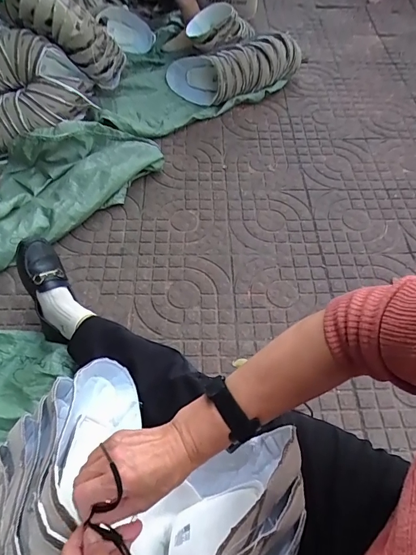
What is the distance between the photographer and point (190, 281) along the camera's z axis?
0.984 metres

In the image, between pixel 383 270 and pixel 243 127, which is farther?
pixel 243 127

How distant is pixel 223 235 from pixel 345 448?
2.212 feet

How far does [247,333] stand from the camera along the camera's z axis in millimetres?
914

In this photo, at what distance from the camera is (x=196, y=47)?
47.40 inches

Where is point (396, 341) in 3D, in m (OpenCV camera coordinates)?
(0.152, 0.051, 0.314)

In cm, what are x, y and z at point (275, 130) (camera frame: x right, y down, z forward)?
(22.1, -48.0, 127.5)

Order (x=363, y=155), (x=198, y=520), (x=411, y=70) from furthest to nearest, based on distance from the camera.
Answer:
(x=411, y=70)
(x=363, y=155)
(x=198, y=520)

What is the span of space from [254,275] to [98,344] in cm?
44.7

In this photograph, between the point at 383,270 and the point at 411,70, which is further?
the point at 411,70

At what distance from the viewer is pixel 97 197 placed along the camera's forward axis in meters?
1.023

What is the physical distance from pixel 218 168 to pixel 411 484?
3.413 feet

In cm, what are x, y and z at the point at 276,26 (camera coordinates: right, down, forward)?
(22.3, -80.9, 126.3)

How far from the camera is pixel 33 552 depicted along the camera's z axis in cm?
40.7

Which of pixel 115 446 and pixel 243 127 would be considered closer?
pixel 115 446

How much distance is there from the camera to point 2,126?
106.6cm

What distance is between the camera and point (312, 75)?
52.75 inches

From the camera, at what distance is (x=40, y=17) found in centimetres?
99.0

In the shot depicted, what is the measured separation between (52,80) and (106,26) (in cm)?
46.2

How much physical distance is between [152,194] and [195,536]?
34.11 inches

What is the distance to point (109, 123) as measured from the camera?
3.743 ft

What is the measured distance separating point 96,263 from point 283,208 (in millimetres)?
546

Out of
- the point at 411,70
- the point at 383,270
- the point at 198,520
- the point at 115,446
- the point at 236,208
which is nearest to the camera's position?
the point at 115,446
